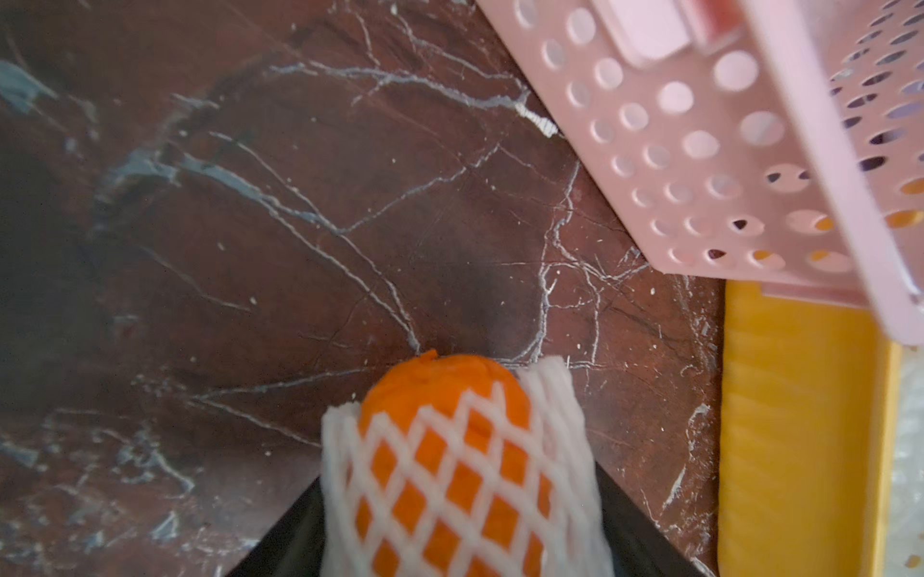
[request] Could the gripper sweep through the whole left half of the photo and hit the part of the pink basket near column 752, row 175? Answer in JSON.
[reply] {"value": "no"}
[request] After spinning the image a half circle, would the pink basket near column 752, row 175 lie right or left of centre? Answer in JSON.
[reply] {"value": "left"}
